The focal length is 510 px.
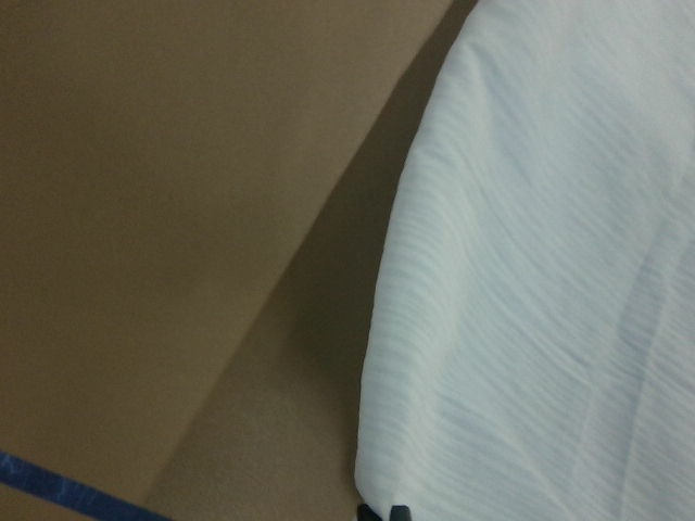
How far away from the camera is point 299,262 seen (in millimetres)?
222

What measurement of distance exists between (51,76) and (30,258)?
6.8 centimetres

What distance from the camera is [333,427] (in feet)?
0.76

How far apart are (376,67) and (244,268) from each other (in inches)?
4.32

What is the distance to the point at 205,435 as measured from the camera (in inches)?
8.24

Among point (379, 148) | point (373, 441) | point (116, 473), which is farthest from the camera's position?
point (379, 148)

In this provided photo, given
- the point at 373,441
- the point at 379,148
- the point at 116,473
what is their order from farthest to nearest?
the point at 379,148
the point at 116,473
the point at 373,441

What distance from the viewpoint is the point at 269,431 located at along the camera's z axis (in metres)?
0.22

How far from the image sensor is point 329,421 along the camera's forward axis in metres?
0.23

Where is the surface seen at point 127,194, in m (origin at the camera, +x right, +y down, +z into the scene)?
(-0.086, -0.027, 0.196)

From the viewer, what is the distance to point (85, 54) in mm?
189

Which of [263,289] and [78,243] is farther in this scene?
[263,289]

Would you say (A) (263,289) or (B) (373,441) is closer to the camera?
(B) (373,441)

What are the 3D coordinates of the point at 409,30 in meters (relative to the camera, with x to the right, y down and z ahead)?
(0.029, -0.109, 0.237)

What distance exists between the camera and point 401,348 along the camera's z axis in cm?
18.1

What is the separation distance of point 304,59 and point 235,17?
3.2cm

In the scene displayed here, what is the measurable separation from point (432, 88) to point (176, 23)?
0.12 m

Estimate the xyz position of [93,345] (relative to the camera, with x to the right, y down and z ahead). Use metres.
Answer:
(-0.097, 0.032, 0.194)

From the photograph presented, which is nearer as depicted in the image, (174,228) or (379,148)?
(174,228)

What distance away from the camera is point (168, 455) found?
0.20 metres

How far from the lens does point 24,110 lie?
0.598ft

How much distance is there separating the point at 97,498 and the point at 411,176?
17.6cm

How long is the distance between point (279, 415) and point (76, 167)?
0.13 metres
